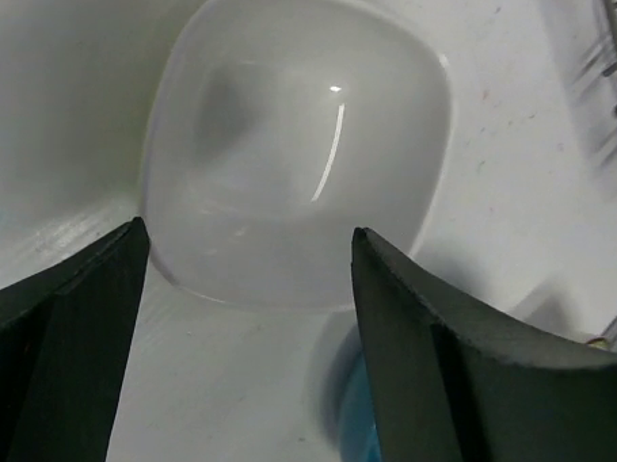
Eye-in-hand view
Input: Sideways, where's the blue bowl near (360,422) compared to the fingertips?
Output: right: 0.048 meters
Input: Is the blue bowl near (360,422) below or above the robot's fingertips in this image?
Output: below
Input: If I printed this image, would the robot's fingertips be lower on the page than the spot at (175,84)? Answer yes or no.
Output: yes
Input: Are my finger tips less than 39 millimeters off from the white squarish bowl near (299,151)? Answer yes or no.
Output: no
